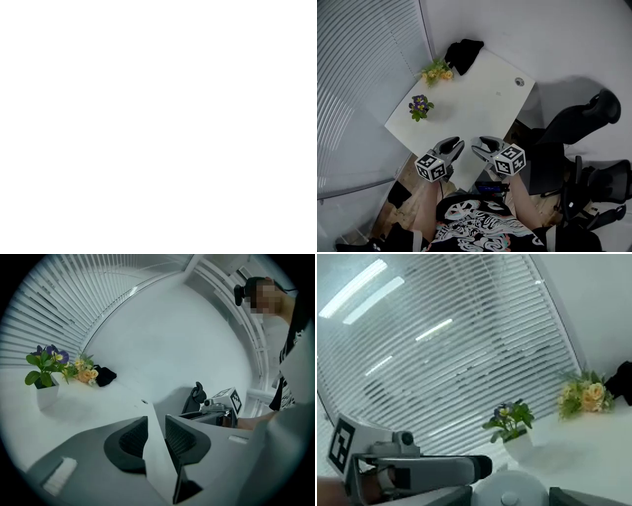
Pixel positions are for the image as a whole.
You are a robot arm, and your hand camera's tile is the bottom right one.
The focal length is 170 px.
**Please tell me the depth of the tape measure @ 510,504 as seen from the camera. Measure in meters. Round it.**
Close to 0.08 m.

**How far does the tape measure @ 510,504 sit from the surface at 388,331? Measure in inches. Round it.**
roughly 29 in

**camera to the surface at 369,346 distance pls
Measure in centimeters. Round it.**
Around 67 cm.

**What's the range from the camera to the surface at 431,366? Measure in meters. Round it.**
0.64 m, roughly.

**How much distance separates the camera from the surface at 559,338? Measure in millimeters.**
That's 577 mm.

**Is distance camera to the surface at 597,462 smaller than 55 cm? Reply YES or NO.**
YES

